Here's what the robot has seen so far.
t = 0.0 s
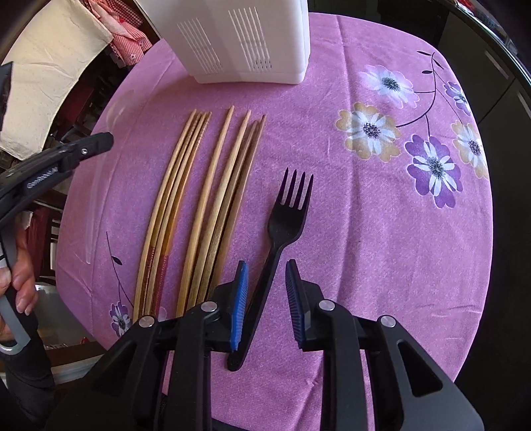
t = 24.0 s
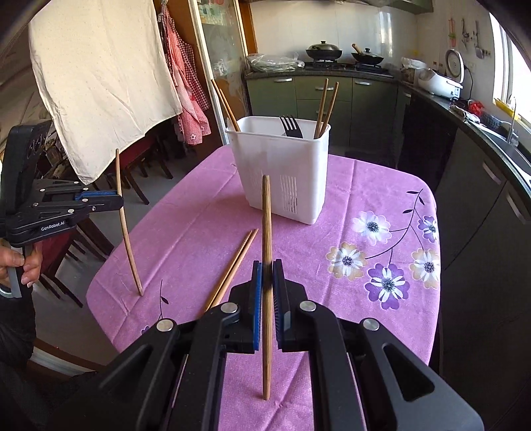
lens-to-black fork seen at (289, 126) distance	28 centimetres
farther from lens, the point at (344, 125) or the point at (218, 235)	The point at (344, 125)
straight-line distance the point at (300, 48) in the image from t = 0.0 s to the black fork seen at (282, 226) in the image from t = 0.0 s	16 centimetres
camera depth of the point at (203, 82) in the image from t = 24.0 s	100 centimetres
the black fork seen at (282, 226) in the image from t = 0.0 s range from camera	15 centimetres
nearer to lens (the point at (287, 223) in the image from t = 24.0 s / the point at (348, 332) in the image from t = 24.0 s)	The point at (348, 332) in the image from t = 24.0 s
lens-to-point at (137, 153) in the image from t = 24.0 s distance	150 centimetres
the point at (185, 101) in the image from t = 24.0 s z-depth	101 centimetres
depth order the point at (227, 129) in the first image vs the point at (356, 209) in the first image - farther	The point at (227, 129) in the first image
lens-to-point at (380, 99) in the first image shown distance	16 centimetres
